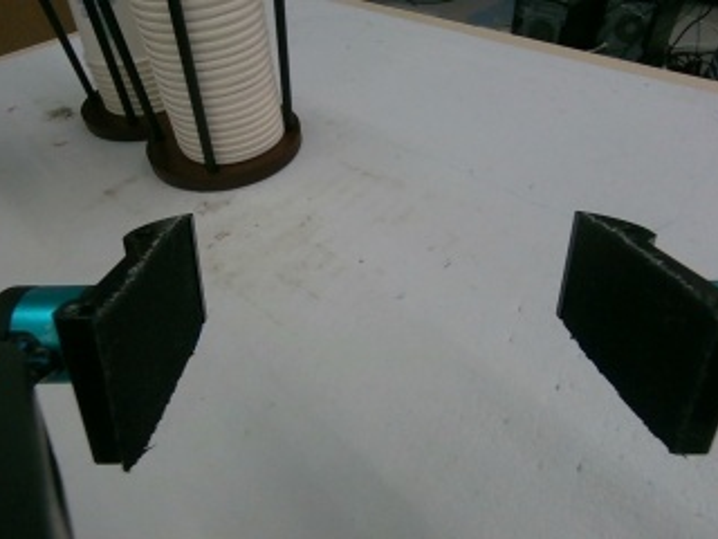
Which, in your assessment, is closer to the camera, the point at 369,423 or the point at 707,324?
the point at 707,324

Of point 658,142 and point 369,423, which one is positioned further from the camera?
point 658,142

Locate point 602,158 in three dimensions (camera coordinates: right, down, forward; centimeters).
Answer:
(15.6, -7.2, 31.8)

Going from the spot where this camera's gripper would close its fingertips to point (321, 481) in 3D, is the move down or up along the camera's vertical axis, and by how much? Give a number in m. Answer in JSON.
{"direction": "down", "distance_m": 0.071}

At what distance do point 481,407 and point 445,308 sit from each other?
0.05 m

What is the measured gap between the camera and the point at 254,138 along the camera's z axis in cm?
30.7

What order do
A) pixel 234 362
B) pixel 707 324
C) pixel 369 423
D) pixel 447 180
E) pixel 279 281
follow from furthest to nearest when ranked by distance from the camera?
pixel 447 180 > pixel 279 281 > pixel 234 362 > pixel 369 423 > pixel 707 324

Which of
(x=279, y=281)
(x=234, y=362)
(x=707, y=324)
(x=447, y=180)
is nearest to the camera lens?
(x=707, y=324)

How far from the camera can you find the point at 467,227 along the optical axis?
0.897 ft

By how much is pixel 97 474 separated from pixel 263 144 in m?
0.21

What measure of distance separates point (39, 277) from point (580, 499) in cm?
27.6

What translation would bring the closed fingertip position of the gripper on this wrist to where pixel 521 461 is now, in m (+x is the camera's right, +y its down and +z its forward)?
(0.054, 0.064, 0.067)

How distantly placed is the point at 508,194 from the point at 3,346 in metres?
0.27

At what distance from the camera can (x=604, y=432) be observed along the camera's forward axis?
0.19 meters

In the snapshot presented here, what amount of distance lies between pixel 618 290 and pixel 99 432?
0.09 m

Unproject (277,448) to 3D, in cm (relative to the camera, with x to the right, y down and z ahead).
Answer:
(-3.2, 6.9, 18.7)

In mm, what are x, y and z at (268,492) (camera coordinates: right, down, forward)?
(-33, 81, 175)

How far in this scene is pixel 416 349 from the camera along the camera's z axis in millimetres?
217

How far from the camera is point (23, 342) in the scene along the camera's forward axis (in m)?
0.07

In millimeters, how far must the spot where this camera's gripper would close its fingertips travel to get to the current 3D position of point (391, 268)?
142

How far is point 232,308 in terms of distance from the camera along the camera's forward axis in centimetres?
23.8

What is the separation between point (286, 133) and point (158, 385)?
273 mm

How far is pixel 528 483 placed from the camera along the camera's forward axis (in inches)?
6.87

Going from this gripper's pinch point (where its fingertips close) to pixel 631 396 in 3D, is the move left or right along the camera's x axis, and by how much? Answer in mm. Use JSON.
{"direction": "right", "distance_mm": 43}

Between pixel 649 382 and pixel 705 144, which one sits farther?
pixel 705 144

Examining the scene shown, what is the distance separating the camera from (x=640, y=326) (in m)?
0.09

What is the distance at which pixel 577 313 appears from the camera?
105 millimetres
